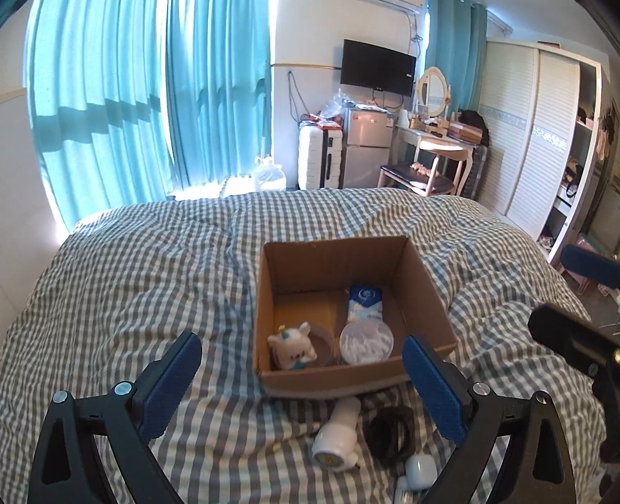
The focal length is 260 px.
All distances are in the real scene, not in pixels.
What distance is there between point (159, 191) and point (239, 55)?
132.7cm

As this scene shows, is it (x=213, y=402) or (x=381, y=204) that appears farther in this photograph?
(x=381, y=204)

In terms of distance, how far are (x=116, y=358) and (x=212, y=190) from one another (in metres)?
2.087

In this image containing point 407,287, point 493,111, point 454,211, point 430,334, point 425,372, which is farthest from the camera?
point 493,111

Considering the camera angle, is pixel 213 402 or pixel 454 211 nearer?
pixel 213 402

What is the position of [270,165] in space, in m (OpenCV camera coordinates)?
(-0.266, -0.598, 1.681)

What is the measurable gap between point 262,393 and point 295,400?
42 mm

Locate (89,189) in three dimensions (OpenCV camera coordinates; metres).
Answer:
(-0.972, -0.297, 0.794)

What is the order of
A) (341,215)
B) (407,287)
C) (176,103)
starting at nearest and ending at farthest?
(407,287)
(341,215)
(176,103)

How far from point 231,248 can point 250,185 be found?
1.492 meters

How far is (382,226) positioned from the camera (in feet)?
1.893

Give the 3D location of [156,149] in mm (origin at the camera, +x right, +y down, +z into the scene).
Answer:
(-1201, -826, 1639)

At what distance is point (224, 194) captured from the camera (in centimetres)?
181.8

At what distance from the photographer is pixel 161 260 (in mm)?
407

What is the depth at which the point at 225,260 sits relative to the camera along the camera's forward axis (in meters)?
0.473

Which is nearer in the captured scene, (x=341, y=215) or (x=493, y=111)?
(x=341, y=215)

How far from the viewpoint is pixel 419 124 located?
6.594 ft

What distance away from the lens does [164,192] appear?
164.8 centimetres

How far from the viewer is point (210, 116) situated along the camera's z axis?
187.4 cm

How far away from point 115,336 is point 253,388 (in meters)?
0.210

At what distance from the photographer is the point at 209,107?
1.827m

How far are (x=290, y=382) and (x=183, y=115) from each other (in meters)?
2.308

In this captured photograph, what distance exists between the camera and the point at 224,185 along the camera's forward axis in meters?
1.918
